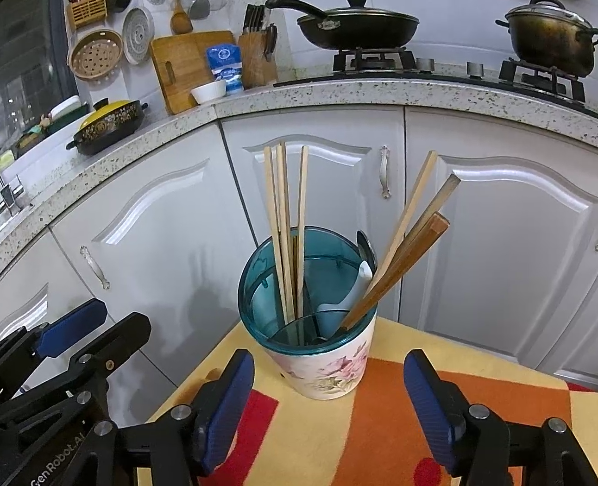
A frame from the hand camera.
measured depth of the surface at x=289, y=59 ... 1004 mm.
measured depth of the surface at x=570, y=275 ... 371 mm.
measured depth of the surface at x=450, y=116 ... 387 mm.
measured depth of the surface at x=135, y=147 ... 476 mm.
measured depth of the surface at x=256, y=183 ... 733 mm.
